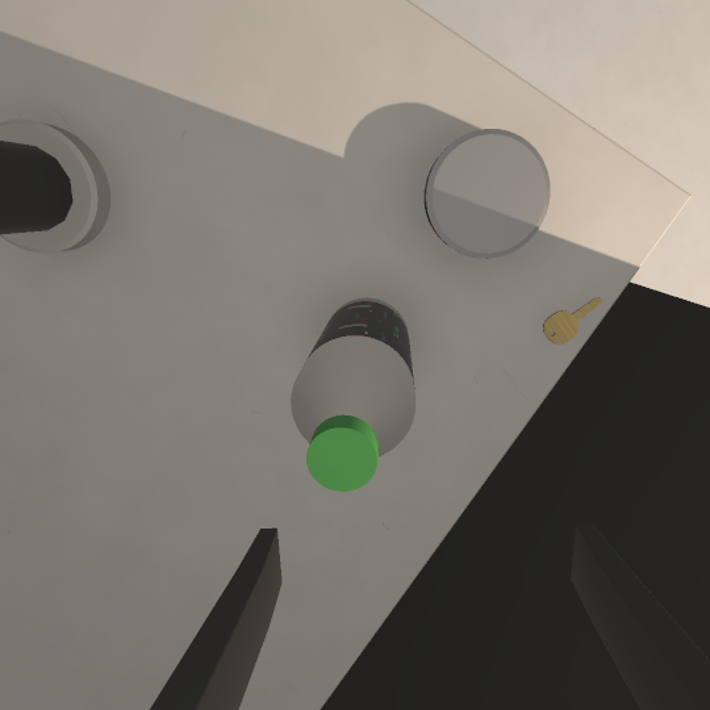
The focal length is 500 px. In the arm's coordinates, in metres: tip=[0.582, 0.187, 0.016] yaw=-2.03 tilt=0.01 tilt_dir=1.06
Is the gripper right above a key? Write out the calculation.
Key: at (567, 322)
Going straight down, the gripper lands at: (413, 412)
Gap right in the image ≈ 0.126 m
Gap up in the image ≈ 0.016 m
Image right, in the arm's axes = (cos(yaw), sin(yaw)) = (cos(-2.03), sin(-2.03)) = (-0.443, -0.896)
Image up, in the arm's axes = (-sin(yaw), cos(yaw)) = (0.896, -0.443)
Move = gap right · image right + gap up · image up = 0.126 · (-0.443, -0.896) + 0.016 · (0.896, -0.443) = (-0.041, -0.120) m
Goal = tip + move = (0.582, 0.187) + (-0.041, -0.120) = (0.541, 0.067) m
Distance to move = √((-0.041)² + (-0.120)²) = 0.127 m
Lined up (within 0.02 m)? 0.127 ≥ 0.02, so no
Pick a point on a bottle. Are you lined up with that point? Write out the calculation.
Bottle: at (355, 393)
Going straight down, the gripper lands at: (413, 412)
Gap right in the image ≈ -0.029 m
Gap up in the image ≈ 0.022 m
Image right, in the arm's axes = (cos(yaw), sin(yaw)) = (cos(-2.03), sin(-2.03)) = (-0.443, -0.896)
Image up, in the arm's axes = (-sin(yaw), cos(yaw)) = (0.896, -0.443)
Move = gap right · image right + gap up · image up = -0.029 · (-0.443, -0.896) + 0.022 · (0.896, -0.443) = (0.033, 0.016) m
Goal = tip + move = (0.582, 0.187) + (0.033, 0.016) = (0.615, 0.203) m
Distance to move = √(0.033² + 0.016²) = 0.037 m
Lined up (within 0.02 m)? 0.037 ≥ 0.02, so no
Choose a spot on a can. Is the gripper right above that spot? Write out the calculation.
Can: at (487, 193)
Going straight down, the gripper lands at: (413, 412)
Gap right in the image ≈ 0.053 m
Gap up in the image ≈ 0.113 m
Image right, in the arm's axes = (cos(yaw), sin(yaw)) = (cos(-2.03), sin(-2.03)) = (-0.443, -0.896)
Image up, in the arm's axes = (-sin(yaw), cos(yaw)) = (0.896, -0.443)
Move = gap right · image right + gap up · image up = 0.053 · (-0.443, -0.896) + 0.113 · (0.896, -0.443) = (0.078, -0.098) m
Goal = tip + move = (0.582, 0.187) + (0.078, -0.098) = (0.660, 0.089) m
Distance to move = √(0.078² + (-0.098)²) = 0.125 m
Lined up (within 0.02 m)? 0.125 ≥ 0.02, so no
